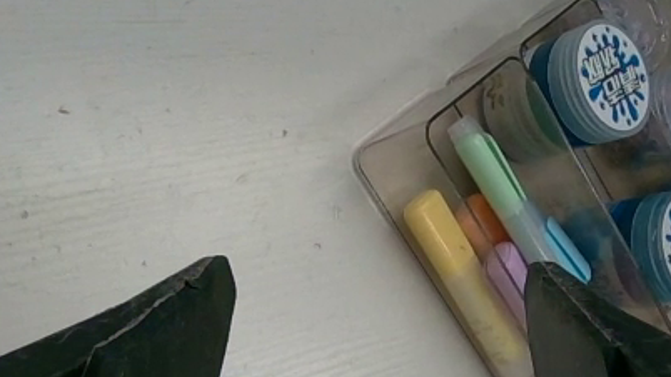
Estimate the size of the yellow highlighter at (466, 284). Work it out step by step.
True size ≈ 10.3 cm
Edge pixels: (416, 196), (512, 363)
Size in the image = √((512 - 416)² + (363 - 196)²) = 193 px
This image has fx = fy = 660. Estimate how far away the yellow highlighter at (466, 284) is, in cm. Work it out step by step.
Depth = focal length × true size / size in the image = 660 × 10.3 / 193 = 35.2 cm
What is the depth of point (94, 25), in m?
0.27
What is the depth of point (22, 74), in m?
0.25
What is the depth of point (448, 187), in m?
0.35
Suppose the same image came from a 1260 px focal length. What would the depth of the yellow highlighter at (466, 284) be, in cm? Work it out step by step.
Depth = focal length × true size / size in the image = 1260 × 10.3 / 193 = 67.2 cm
